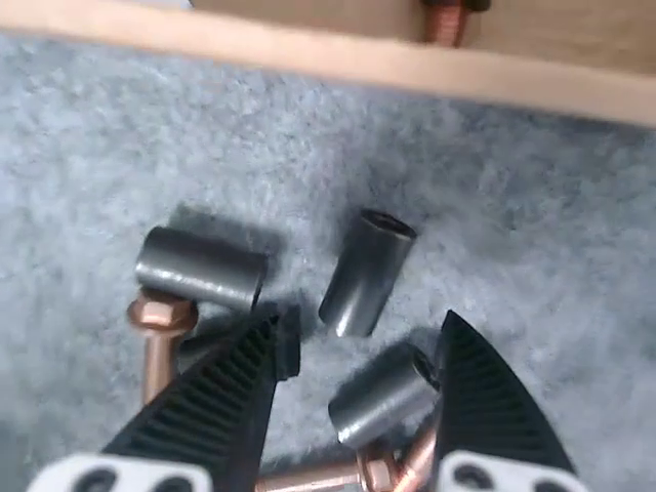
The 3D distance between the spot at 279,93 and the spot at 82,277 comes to 8.7 cm.
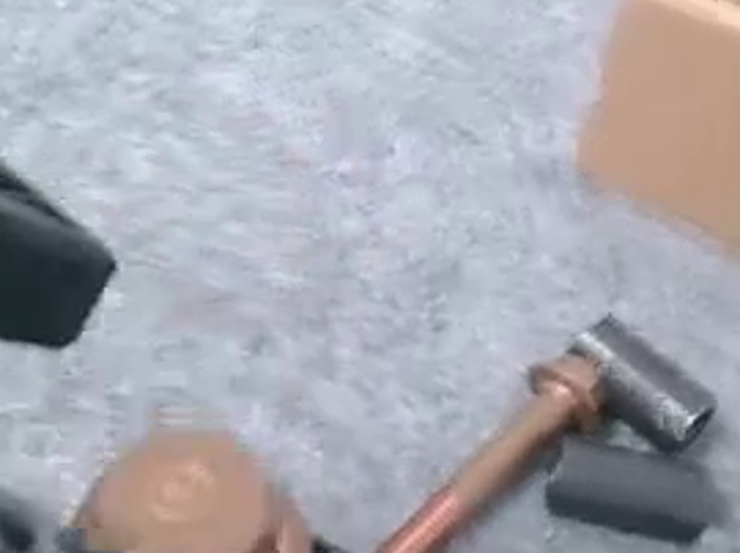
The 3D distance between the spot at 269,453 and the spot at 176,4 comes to 16.9 cm.
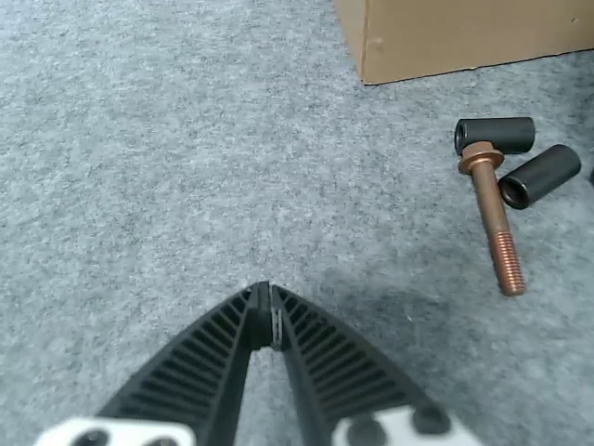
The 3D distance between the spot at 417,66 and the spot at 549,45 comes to 7.9 cm.
